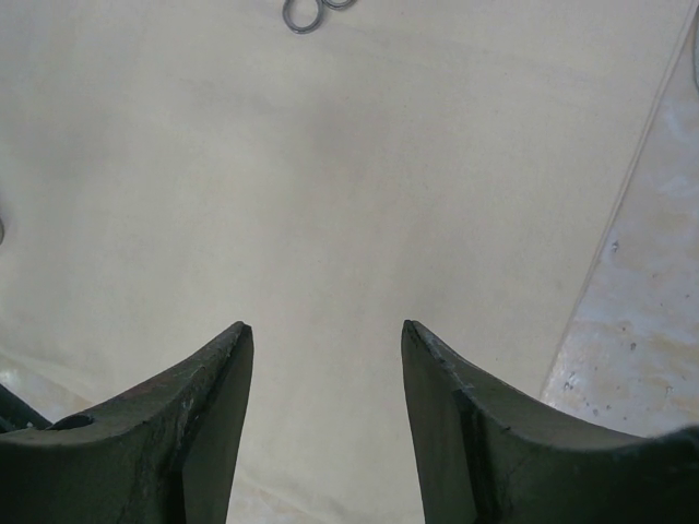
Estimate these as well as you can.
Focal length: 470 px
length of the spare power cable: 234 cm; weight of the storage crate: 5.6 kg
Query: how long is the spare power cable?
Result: the spare power cable is 234 cm long.
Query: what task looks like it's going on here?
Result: unclear, maybe handling tools on a cloth
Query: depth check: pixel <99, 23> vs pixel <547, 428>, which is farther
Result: pixel <99, 23>
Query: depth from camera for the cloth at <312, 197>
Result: 0.301 metres
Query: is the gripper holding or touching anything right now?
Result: it doesn't look like it's holding anything, the fingers are open with nothing between them.
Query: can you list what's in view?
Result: there's a cream cloth-like sheet on a mottled pale surface, two metal rings that look like tool handles at the top, bits of unclear objects at the left and right edges, and two dark gripper fingers.
